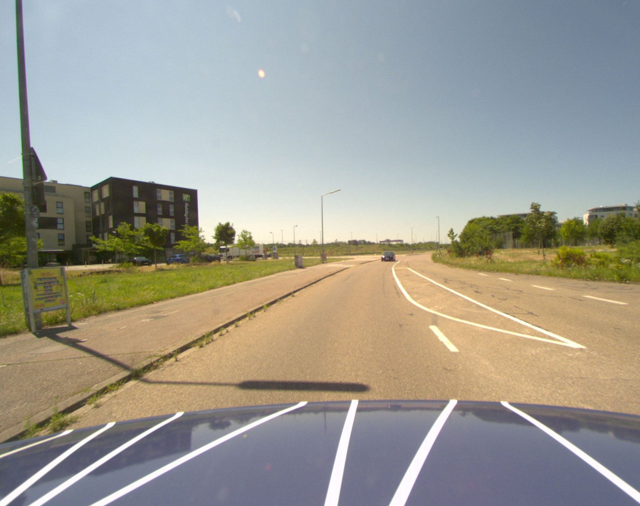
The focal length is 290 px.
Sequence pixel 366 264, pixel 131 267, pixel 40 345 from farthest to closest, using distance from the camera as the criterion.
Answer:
pixel 366 264 > pixel 131 267 > pixel 40 345

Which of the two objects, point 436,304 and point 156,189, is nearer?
point 436,304

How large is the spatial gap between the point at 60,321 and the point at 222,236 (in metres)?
35.3

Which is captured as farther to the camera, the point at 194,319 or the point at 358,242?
the point at 358,242

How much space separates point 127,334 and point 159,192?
6859 centimetres

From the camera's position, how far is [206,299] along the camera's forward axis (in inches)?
436

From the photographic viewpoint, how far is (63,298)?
6.94 m

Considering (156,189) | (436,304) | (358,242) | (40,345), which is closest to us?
(40,345)

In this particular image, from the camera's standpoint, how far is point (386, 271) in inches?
890

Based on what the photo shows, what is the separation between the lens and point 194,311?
8702mm

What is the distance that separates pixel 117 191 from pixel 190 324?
211 ft

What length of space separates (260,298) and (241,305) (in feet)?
3.45

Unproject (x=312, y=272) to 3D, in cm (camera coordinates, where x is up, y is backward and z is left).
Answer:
(-143, -2140, 37)

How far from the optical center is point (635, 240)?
44.7ft

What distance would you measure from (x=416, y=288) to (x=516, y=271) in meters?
9.95

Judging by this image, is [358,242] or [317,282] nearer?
[317,282]

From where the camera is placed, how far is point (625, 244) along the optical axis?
14024 millimetres

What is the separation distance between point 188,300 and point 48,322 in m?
3.99

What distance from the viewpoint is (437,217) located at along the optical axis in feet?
188

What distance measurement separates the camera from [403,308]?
8577mm

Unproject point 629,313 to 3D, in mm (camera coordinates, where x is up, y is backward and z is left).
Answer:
(-1617, -6754, -8246)

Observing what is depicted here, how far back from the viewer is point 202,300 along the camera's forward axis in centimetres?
1074

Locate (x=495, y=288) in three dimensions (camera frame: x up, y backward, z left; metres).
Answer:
(-1.59, -12.15, -7.89)
